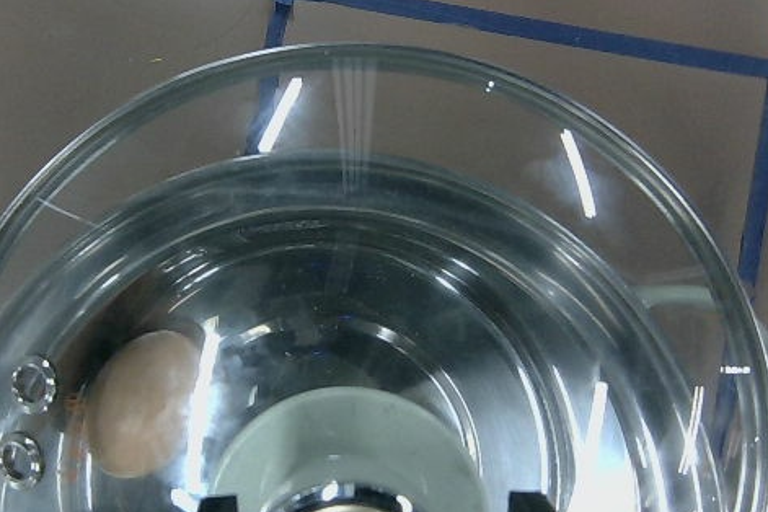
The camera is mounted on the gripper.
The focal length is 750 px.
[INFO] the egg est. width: 3.0 cm
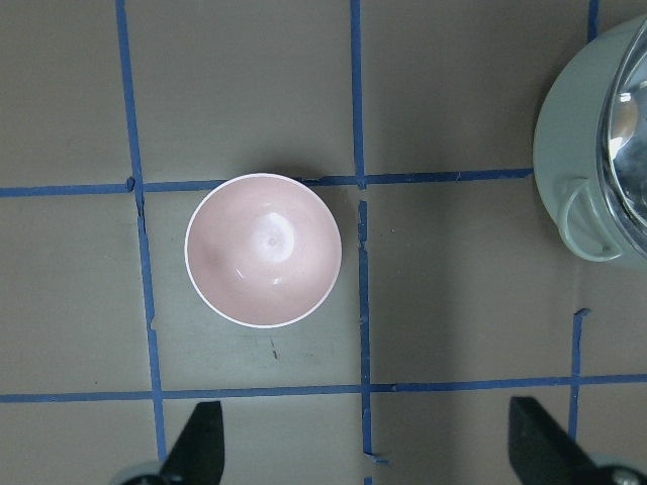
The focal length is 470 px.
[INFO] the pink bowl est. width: 14.9 cm
